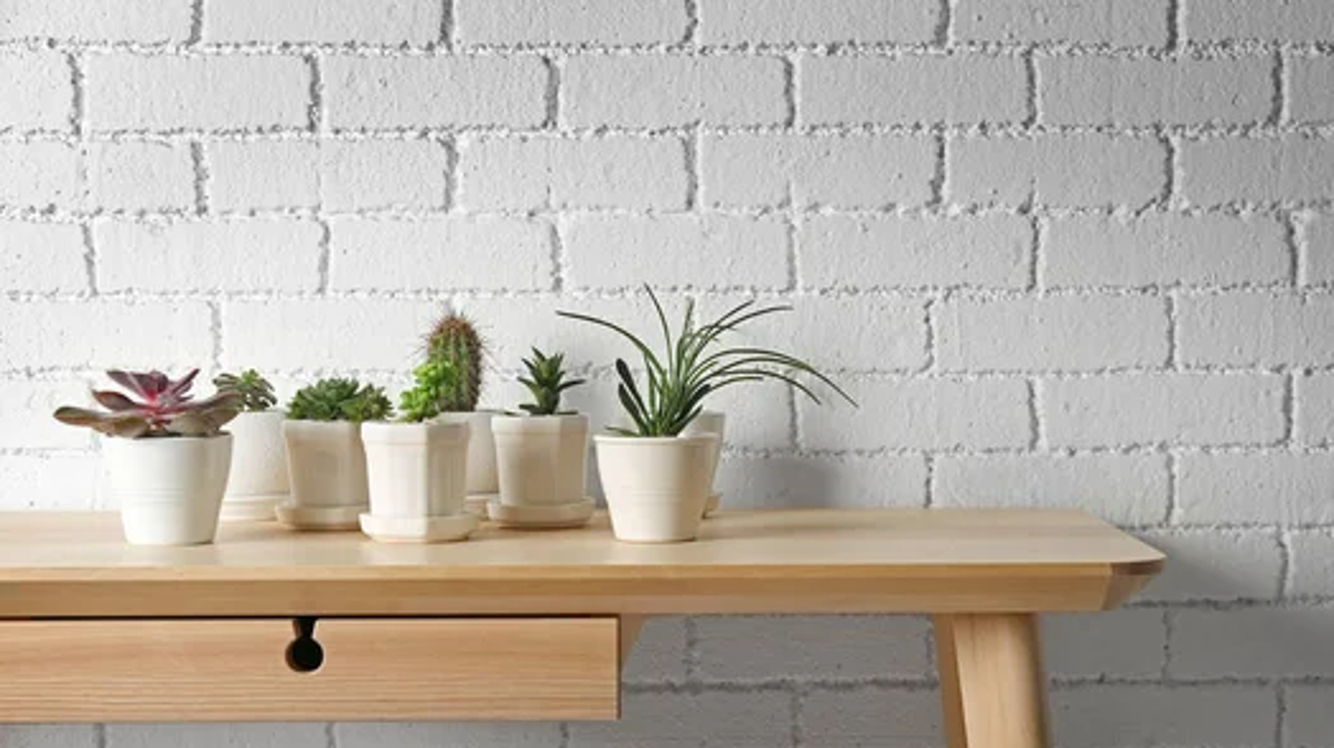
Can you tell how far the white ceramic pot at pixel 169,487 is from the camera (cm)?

174.0 centimetres

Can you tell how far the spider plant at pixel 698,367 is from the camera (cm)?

191.7 centimetres

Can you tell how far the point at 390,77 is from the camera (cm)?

202.7 centimetres

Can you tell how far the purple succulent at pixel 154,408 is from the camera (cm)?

174.7 centimetres

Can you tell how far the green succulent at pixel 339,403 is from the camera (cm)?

186.3 centimetres

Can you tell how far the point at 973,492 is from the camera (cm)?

206.9 centimetres

